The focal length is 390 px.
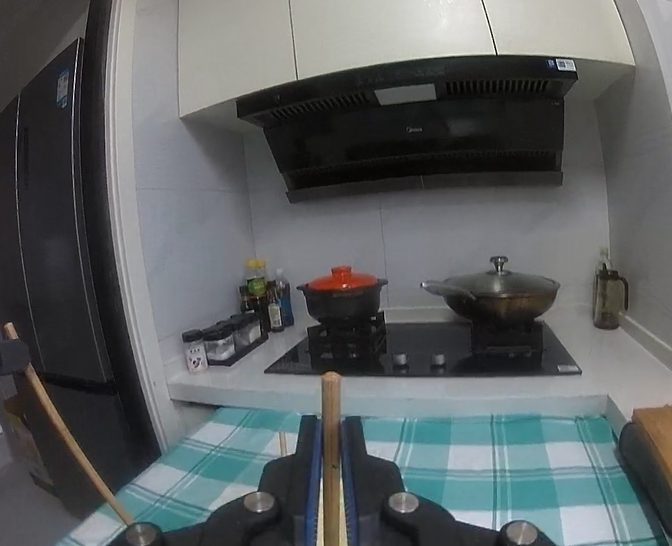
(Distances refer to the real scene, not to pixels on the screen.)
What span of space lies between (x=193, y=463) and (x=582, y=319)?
1172 mm

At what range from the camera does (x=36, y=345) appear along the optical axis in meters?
1.04

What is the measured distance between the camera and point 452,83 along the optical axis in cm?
84.5

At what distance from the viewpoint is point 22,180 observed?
0.94 meters

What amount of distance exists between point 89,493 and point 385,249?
1.45m

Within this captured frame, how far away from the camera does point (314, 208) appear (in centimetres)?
132.0

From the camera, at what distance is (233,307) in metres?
1.22

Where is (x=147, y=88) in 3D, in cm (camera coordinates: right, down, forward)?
(-50.1, -51.9, 86.9)

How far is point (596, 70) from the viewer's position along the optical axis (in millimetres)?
721

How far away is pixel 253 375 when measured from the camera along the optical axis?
0.89 m

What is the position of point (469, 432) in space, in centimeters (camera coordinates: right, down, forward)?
(24.8, 28.5, 63.1)

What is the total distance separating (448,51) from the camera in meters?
0.77

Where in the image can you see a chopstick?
(331, 517)

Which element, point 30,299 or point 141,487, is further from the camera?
point 30,299

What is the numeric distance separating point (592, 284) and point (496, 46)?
80.0 cm

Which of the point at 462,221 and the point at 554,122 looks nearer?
the point at 554,122

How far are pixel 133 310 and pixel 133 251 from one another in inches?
5.56

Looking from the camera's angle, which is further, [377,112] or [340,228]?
[340,228]
